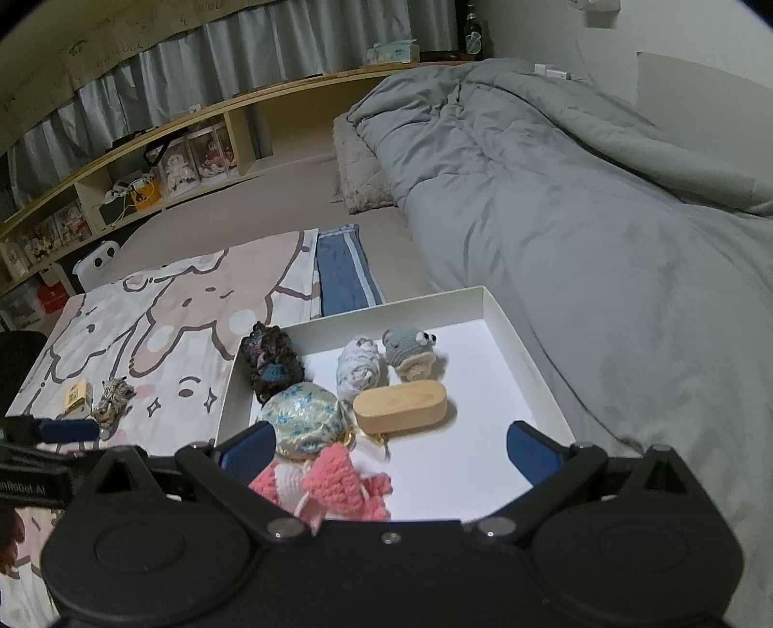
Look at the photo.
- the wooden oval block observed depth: 13.2 inches
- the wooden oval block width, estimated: 1.8 inches
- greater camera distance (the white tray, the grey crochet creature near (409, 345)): the grey crochet creature
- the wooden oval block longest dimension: 3.5 inches
